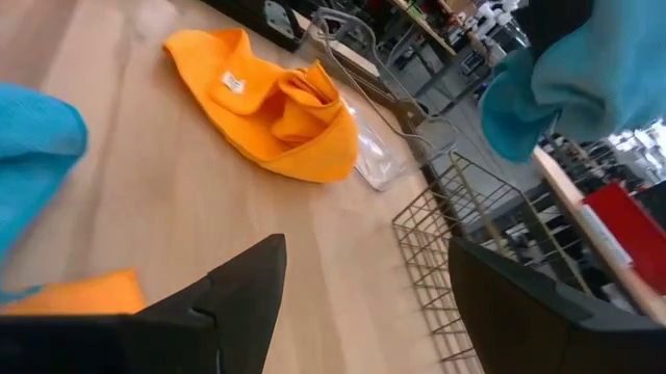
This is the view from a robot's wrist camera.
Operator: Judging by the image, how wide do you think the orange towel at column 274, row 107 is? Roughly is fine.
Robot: My estimate is 12 cm.
